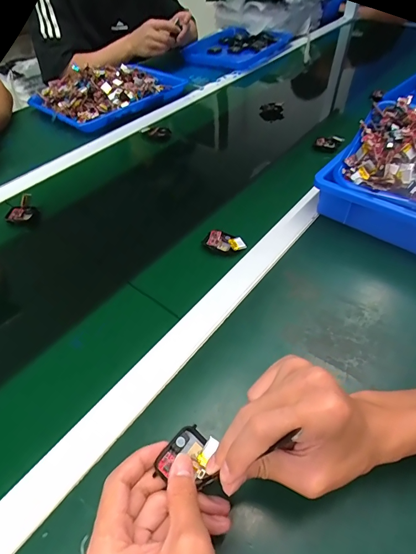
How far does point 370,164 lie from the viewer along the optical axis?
0.47 metres

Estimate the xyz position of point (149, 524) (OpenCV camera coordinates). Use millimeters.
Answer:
(-43, 182, 251)

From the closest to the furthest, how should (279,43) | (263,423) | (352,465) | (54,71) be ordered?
(263,423) → (352,465) → (54,71) → (279,43)

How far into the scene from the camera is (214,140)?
2464 millimetres

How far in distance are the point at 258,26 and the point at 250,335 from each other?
114.8 centimetres

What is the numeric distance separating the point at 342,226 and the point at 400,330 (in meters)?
0.18

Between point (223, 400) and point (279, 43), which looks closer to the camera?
point (223, 400)

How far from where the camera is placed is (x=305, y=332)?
392mm

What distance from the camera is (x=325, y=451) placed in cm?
23.0

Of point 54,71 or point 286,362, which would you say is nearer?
point 286,362

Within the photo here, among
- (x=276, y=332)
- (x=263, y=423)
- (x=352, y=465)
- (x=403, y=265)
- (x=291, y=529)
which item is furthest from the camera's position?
(x=403, y=265)

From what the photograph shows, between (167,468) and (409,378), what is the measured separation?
260 millimetres

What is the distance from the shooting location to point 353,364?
36.5cm

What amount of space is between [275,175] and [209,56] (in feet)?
1.83

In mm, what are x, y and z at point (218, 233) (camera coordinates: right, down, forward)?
(15, -62, 491)

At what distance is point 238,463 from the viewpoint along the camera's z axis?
213mm

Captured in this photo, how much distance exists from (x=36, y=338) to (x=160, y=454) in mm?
917

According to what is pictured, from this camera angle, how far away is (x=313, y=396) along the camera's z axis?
0.727 feet

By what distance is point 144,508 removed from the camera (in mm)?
256

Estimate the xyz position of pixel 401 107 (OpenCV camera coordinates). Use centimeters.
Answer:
(31.4, -27.5, 55.4)

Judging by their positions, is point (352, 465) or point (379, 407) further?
point (379, 407)

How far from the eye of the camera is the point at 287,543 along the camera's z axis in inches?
10.22

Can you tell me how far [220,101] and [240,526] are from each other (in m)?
2.40
